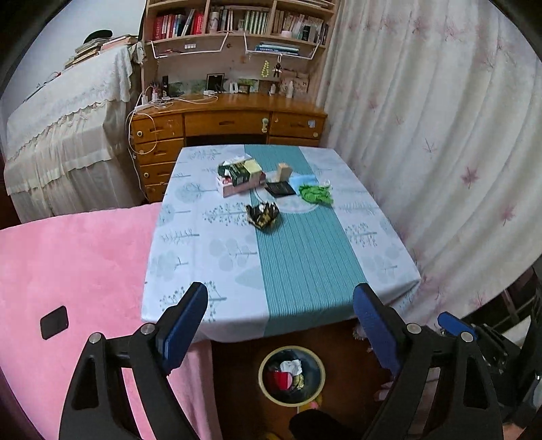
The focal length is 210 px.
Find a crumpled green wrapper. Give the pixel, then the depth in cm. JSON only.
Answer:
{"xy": [316, 194], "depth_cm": 69.8}

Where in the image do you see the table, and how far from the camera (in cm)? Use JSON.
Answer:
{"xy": [305, 271], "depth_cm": 51.6}

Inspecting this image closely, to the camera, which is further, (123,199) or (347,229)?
(123,199)

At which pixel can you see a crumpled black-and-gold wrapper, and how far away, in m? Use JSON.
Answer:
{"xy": [263, 214], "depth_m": 0.580}

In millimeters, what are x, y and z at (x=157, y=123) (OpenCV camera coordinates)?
(-804, -726, 1148)

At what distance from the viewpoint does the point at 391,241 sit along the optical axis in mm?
637

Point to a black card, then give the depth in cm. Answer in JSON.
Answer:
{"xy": [279, 189], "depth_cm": 71.6}

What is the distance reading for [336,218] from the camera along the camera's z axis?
26.30 inches

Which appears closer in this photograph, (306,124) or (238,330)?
(238,330)

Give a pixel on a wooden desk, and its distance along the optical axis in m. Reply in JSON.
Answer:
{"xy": [230, 122], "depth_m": 1.292}

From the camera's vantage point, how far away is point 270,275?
49.6cm

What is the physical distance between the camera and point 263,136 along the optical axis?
142.0cm

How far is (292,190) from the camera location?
2.364 feet

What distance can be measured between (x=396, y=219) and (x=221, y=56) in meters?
1.856

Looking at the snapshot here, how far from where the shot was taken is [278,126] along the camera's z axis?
137.9 centimetres

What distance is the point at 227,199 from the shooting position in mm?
659

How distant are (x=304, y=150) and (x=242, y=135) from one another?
625 mm

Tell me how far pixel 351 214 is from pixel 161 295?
2.081 feet

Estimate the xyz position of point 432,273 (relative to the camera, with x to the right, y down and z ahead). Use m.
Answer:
(0.637, 0.183, 0.636)

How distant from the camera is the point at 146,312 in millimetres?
375

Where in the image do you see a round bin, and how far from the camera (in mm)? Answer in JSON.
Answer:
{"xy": [291, 375], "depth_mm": 809}

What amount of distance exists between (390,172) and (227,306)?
88.2cm

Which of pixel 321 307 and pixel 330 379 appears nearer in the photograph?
pixel 321 307
